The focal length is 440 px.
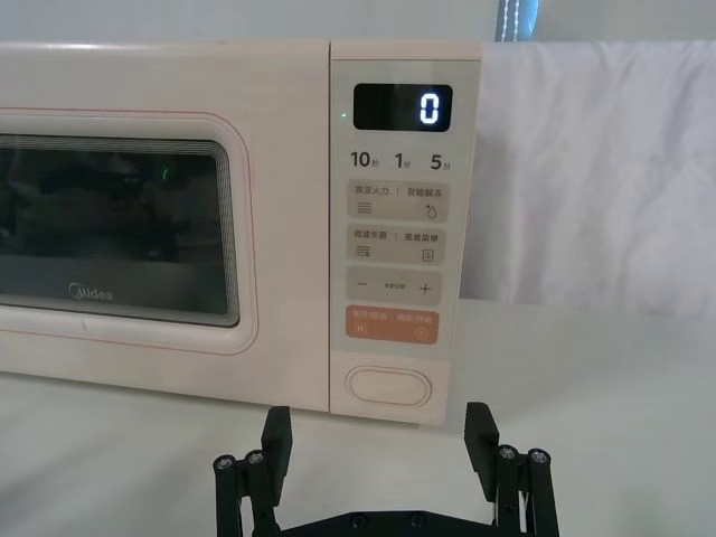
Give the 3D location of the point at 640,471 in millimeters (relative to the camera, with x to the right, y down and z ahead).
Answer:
(187, 132, 288)

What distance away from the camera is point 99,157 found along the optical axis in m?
0.274

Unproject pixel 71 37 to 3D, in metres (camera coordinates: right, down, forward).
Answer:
(-0.537, -0.438, 0.819)

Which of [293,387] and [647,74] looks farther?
[647,74]

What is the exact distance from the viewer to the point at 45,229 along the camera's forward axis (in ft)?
0.985

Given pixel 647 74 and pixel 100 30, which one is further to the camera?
pixel 100 30

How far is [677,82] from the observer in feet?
1.651

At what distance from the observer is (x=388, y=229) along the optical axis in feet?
0.849

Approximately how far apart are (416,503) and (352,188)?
7.42 inches

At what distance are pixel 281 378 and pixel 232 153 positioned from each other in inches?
6.04

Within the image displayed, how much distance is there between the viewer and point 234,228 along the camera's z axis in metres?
0.277

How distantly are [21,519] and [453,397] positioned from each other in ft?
0.946

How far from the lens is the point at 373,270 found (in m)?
0.269

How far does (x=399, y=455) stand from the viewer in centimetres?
29.4

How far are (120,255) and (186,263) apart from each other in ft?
0.158

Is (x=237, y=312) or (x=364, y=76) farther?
(x=237, y=312)

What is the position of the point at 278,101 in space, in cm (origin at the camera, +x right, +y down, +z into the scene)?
(-4.4, -9.4, 24.4)

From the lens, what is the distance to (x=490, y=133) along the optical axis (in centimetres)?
55.8

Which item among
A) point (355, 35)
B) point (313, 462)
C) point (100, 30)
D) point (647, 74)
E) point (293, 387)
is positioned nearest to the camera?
point (313, 462)

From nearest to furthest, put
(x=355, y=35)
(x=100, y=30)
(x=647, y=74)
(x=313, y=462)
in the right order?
(x=313, y=462) → (x=647, y=74) → (x=355, y=35) → (x=100, y=30)

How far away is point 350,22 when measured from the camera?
72.9 centimetres

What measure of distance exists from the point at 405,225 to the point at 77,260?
22.9cm

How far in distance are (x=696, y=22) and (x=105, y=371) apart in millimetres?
873
